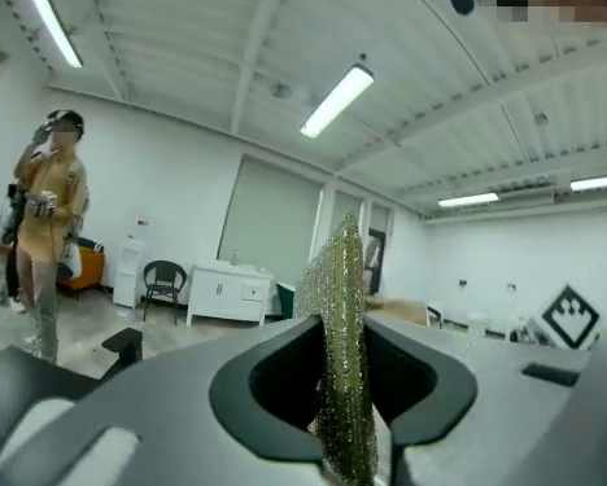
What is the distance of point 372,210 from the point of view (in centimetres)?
431.5

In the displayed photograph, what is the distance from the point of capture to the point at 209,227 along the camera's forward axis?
115.03 inches

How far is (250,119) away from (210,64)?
103.6 cm

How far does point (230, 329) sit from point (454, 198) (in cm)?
440.4

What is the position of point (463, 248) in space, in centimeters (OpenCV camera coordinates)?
(390.0, 21.9, 385.3)

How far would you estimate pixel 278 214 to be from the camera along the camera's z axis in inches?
133.11

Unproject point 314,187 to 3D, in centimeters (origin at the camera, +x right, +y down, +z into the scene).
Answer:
(19.4, -106.7, 365.2)

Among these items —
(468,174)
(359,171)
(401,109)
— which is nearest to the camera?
(401,109)

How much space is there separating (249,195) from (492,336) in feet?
17.898

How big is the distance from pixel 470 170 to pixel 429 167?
2.351 feet

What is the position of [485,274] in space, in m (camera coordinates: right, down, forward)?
(4.053, 0.832, 3.286)

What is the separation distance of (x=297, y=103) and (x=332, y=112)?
69.3 centimetres

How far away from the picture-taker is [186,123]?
2.649 m

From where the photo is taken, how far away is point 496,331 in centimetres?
279.9

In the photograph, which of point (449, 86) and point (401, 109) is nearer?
point (449, 86)

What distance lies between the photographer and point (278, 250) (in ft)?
11.117

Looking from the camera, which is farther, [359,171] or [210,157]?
[359,171]

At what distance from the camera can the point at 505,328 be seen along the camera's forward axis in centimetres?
263.8

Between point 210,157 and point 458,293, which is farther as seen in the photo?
point 458,293

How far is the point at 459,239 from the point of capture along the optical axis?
13.050 feet

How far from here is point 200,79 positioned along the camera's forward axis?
6.145 ft

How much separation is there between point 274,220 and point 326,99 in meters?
2.159

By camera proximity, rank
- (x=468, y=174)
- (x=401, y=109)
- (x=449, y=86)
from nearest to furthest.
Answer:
(x=449, y=86) → (x=401, y=109) → (x=468, y=174)
